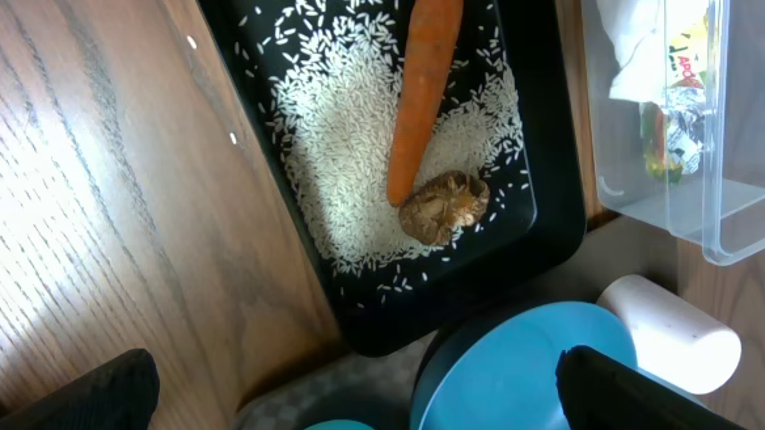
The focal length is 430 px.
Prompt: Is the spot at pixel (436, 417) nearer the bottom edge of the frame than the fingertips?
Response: yes

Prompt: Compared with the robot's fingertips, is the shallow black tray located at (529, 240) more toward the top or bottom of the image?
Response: top

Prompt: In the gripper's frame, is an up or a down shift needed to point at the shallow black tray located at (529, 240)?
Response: down

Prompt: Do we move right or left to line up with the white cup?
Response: right

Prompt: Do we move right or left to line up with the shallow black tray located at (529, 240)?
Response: right

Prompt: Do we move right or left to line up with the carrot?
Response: right

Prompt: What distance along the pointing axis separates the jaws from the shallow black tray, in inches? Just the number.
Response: 8.6

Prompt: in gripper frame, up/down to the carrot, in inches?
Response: 3.0 up

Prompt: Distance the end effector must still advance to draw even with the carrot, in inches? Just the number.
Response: 7.6

